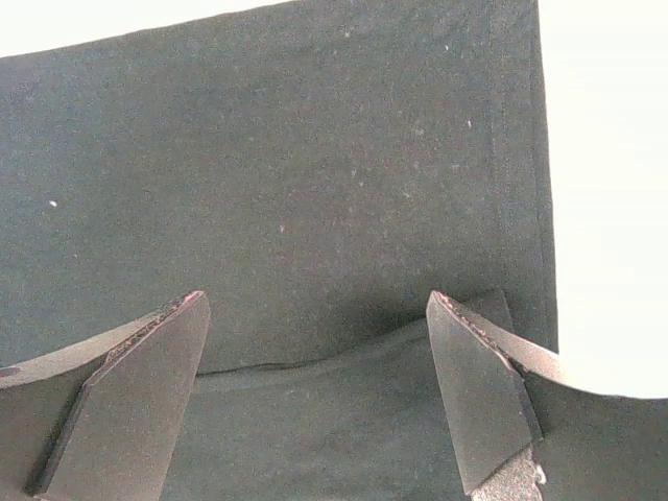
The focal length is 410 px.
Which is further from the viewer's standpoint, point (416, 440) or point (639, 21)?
point (416, 440)

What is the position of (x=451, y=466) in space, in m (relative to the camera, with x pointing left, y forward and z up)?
(-0.077, 0.267, -0.138)

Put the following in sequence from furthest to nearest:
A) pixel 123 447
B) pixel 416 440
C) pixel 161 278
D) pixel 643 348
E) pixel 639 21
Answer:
pixel 161 278
pixel 416 440
pixel 643 348
pixel 639 21
pixel 123 447

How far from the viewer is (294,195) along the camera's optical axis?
0.873ft

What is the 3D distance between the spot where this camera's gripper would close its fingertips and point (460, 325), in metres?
0.06

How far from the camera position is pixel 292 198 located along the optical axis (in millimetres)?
267

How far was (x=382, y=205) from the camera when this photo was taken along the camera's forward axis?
254mm

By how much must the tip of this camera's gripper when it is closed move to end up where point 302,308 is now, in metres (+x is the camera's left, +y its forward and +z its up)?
(0.015, 0.128, -0.018)

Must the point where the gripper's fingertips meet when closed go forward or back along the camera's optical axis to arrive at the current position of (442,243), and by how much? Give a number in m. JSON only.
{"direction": "forward", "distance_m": 0.100}

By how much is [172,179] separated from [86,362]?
0.741ft

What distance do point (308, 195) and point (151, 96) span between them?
131 mm

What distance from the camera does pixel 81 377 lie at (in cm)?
7.6

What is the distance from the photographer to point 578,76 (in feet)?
0.72

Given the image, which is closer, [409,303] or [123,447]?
[123,447]

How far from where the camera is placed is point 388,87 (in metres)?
0.24

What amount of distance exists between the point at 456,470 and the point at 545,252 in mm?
153

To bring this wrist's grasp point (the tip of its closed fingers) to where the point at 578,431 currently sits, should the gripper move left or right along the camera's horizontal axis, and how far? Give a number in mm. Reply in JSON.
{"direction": "right", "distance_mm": 42}

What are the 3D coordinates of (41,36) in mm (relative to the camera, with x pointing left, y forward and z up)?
(211, 291, 159)

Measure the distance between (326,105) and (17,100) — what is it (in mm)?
241

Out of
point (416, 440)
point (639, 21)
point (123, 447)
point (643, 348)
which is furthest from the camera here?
point (416, 440)

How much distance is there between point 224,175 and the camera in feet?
0.90

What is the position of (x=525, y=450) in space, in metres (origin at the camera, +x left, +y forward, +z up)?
(-0.035, 0.075, -0.036)

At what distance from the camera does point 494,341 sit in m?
0.10

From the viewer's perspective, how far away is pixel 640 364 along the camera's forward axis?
0.777ft

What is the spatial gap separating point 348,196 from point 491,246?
0.09 meters

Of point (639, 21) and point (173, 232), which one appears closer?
point (639, 21)

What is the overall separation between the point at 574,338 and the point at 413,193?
12.9 cm
